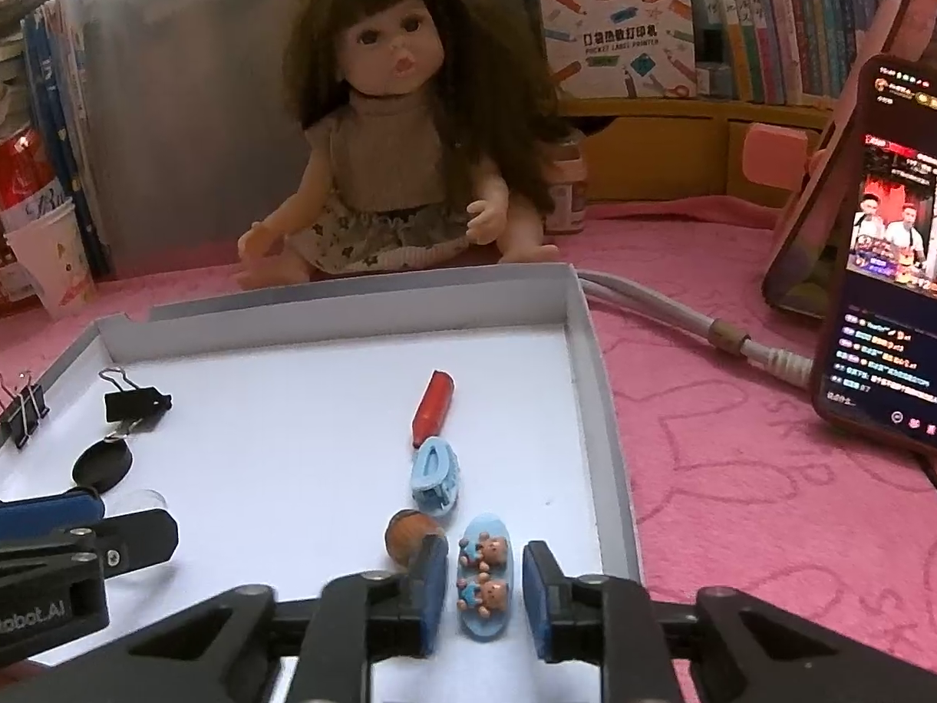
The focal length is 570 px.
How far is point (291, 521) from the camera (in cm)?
21.0
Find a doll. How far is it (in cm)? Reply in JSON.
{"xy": [423, 95], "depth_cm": 32.7}
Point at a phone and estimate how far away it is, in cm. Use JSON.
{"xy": [900, 365], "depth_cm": 19.3}
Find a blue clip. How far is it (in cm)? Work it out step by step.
Location: (436, 466)
Endpoints: (410, 476), (458, 476)
Apparent size = 458 − 410 = 48 px
Real size ≈ 1.7 cm
Depth = focal length × real size / apparent size = 570 × 1.7 / 48 = 20.2 cm
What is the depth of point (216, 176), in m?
0.427
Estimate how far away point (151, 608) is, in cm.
17.8
